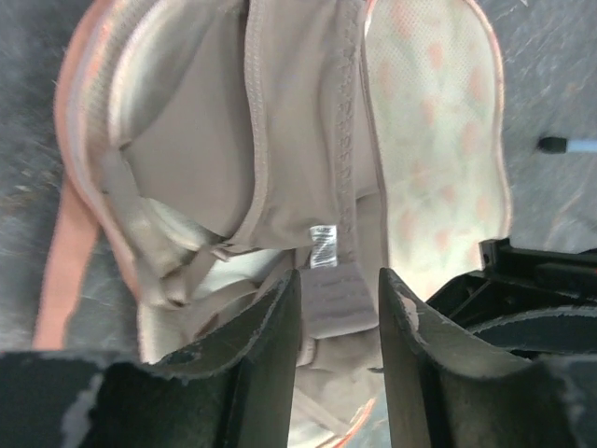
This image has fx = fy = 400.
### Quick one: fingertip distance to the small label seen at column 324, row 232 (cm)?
roughly 8.5 cm

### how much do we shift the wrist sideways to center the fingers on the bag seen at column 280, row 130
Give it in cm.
I'd say 2.7 cm left.

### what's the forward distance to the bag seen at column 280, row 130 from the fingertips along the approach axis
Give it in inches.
About 2.9 in.

